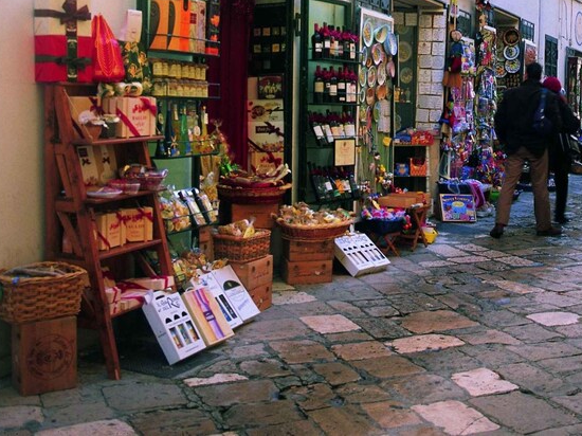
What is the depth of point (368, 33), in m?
7.42
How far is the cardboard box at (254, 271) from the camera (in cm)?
517.8
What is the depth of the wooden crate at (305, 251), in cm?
596.1
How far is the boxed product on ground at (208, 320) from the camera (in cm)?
447.3
